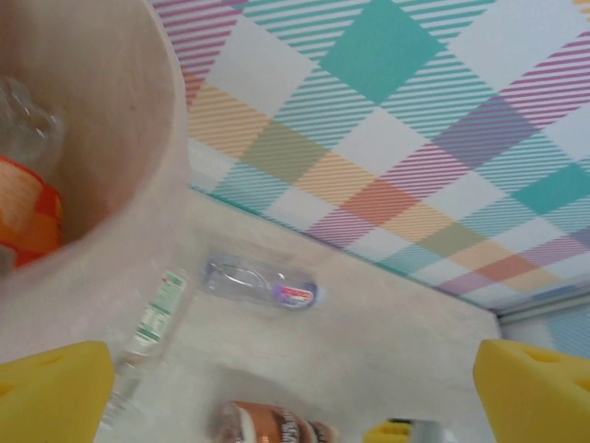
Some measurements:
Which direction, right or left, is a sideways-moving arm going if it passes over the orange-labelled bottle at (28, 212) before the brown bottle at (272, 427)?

right

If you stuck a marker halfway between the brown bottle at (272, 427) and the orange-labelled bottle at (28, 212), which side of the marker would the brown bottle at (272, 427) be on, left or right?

right

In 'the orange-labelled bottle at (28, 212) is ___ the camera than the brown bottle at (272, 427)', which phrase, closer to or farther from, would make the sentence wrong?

farther from

